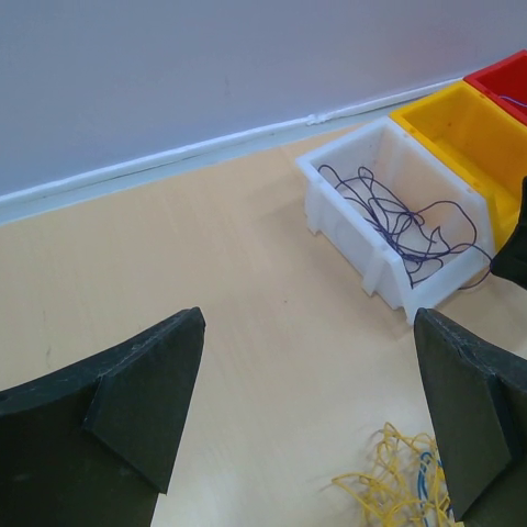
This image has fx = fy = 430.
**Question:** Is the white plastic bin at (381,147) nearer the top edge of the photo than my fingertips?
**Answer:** yes

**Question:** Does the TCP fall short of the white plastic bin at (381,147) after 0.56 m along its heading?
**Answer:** no

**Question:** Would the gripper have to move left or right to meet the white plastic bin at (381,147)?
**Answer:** right

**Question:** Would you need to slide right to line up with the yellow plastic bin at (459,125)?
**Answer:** yes

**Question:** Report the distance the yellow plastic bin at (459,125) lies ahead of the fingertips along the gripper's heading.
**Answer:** 37.7 cm

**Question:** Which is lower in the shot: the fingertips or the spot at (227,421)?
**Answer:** the spot at (227,421)

